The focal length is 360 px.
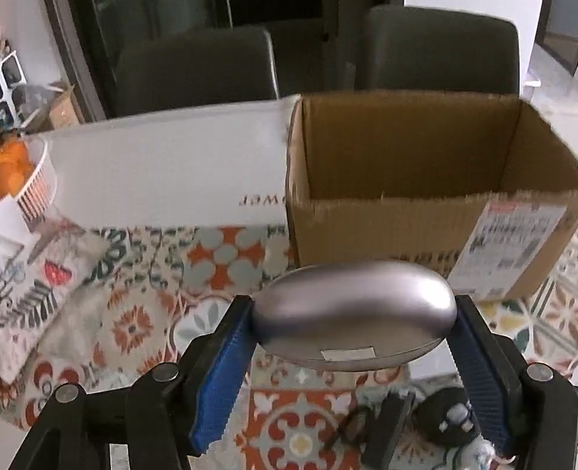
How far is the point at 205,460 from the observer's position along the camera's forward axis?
267 mm

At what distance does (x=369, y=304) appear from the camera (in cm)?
9.6

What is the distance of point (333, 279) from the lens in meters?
0.101

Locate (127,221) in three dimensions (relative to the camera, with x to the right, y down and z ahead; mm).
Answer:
(-225, -15, 470)

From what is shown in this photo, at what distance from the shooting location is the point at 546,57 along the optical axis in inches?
92.73

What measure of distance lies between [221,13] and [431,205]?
1.487m

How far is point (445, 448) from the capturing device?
244 mm

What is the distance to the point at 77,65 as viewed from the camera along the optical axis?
4.741ft

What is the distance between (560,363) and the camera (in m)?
0.262

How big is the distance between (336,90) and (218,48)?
1.161 meters

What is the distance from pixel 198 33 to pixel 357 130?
0.497 metres

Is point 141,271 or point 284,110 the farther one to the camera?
point 284,110

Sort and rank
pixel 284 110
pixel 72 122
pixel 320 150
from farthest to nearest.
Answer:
pixel 72 122, pixel 284 110, pixel 320 150

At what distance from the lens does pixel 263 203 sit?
18.03 inches

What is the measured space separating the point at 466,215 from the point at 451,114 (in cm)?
14.6

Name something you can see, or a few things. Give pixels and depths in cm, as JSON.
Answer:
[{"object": "open cardboard box", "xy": [415, 169], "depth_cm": 36.8}, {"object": "smooth silver oval case", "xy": [354, 311], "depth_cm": 9.6}]

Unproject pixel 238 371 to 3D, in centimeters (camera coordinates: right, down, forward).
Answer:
(-1.5, 3.8, 9.7)

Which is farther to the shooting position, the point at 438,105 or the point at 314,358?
the point at 438,105
